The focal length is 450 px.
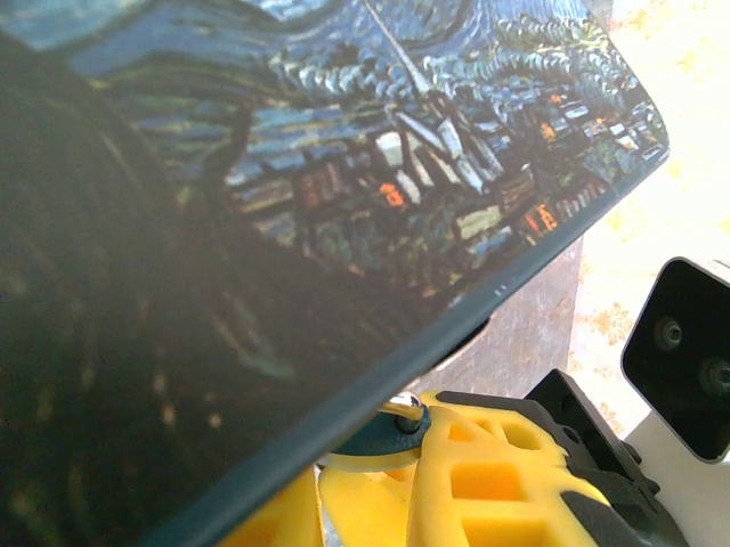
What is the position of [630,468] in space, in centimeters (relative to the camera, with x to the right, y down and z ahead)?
(8.1, 5.8, 13.3)

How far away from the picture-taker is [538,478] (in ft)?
0.218

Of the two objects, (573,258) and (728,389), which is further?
(573,258)

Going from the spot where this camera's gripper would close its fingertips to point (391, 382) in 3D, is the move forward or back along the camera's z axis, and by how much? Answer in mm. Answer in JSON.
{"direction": "back", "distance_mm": 35}

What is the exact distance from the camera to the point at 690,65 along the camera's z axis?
1.923ft

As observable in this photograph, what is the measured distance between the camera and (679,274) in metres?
0.121

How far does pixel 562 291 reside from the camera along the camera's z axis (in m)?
0.531

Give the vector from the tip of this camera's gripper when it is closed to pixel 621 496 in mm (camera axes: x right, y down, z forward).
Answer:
(67, 23, 22)

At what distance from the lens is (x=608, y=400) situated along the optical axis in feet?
2.015

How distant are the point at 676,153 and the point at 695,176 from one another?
0.039 meters

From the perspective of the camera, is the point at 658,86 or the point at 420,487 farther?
the point at 658,86

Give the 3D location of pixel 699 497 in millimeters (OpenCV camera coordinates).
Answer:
(96, 63, 126)

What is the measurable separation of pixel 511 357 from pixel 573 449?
1.009ft

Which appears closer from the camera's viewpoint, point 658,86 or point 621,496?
point 621,496

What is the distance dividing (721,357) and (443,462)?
0.280 feet

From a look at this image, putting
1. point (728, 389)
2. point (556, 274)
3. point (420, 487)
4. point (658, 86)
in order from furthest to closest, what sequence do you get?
point (658, 86) → point (556, 274) → point (728, 389) → point (420, 487)

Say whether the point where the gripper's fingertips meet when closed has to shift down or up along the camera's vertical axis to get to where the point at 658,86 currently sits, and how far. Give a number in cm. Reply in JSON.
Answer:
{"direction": "up", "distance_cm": 29.3}

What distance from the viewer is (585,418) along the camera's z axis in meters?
0.148

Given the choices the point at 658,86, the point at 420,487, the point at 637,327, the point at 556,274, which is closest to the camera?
the point at 420,487

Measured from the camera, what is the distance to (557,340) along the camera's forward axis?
530 mm

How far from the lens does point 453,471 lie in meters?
0.070

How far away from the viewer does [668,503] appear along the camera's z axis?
0.134 metres

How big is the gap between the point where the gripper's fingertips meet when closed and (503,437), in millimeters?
51

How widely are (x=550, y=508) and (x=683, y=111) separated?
2.329 feet

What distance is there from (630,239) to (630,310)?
0.098 m

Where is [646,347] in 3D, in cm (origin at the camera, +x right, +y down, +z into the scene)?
(8.3, 2.1, 12.9)
